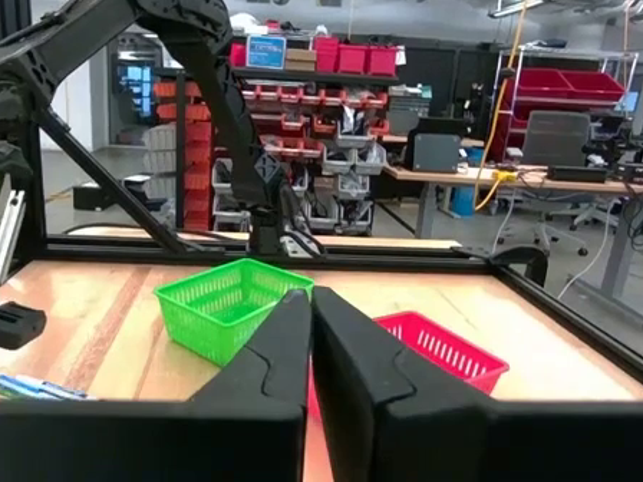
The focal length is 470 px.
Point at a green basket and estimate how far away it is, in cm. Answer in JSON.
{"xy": [217, 303], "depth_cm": 55.6}
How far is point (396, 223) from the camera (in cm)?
341.2
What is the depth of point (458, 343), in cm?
41.5
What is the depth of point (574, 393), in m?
0.436
